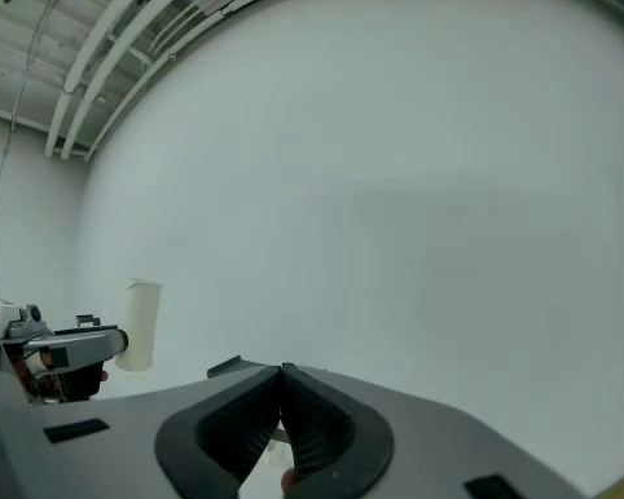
For this image, determine the depth of pixel (377, 361).
Options: 114 millimetres | 260 millimetres | 172 millimetres | 75 millimetres
260 millimetres
For this image, determine the depth of pixel (456, 300).
Options: 166 millimetres | 243 millimetres
243 millimetres
For this image, determine the depth of pixel (260, 129).
Options: 393 millimetres | 1134 millimetres | 667 millimetres | 231 millimetres
393 millimetres
For this image, determine the depth of pixel (307, 215).
Options: 328 millimetres | 653 millimetres | 2594 millimetres | 1302 millimetres
328 millimetres
For this image, determine the depth of pixel (194, 233).
Options: 288 millimetres | 408 millimetres | 577 millimetres
408 millimetres
For this image, determine the depth of pixel (306, 155).
Options: 618 millimetres | 346 millimetres
346 millimetres
Could you estimate how far pixel (280, 308) is from the camera?
Options: 457 millimetres | 317 millimetres | 220 millimetres
317 millimetres
distance from pixel (306, 155) to pixel (194, 233)?
Options: 301 millimetres | 534 millimetres
301 millimetres
